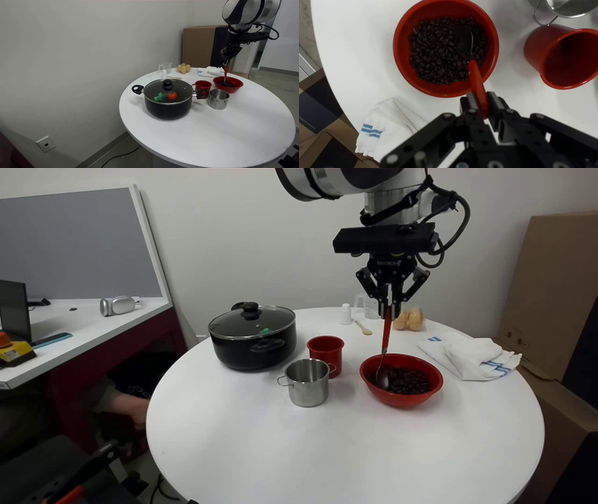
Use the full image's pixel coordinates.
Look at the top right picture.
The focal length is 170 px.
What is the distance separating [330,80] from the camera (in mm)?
354

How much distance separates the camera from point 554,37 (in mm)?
225

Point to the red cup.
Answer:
(538, 46)

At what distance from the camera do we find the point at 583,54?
259 millimetres

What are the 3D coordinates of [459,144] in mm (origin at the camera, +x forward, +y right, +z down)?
(438, 30, 155)

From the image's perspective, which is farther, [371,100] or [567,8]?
[371,100]

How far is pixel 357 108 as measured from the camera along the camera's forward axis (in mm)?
386

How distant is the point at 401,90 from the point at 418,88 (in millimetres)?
87

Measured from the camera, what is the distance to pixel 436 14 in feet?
0.877

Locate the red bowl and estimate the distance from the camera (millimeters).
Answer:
[443, 92], 292 millimeters

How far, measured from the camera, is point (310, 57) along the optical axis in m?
1.115

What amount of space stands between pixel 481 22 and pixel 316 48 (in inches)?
47.90

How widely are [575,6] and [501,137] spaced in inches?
9.51

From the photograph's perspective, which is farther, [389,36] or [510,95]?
[510,95]

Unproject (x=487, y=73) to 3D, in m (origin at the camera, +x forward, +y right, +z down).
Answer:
(0.268, 0.061, -0.017)

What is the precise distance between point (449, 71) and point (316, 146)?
0.629 m

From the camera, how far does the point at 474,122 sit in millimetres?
109

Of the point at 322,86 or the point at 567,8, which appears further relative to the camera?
the point at 322,86

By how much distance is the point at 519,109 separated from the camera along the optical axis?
1.249 feet
